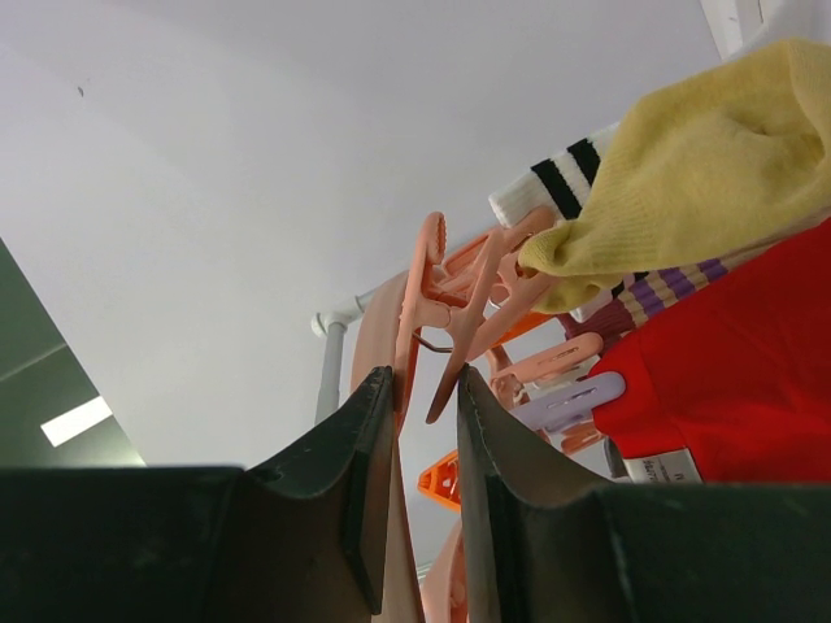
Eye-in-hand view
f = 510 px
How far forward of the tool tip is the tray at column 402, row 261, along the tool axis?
I don't see any tray in this image.

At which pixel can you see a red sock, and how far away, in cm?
column 740, row 351, 26.6 cm

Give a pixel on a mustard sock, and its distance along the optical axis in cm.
column 701, row 156, 16.8 cm

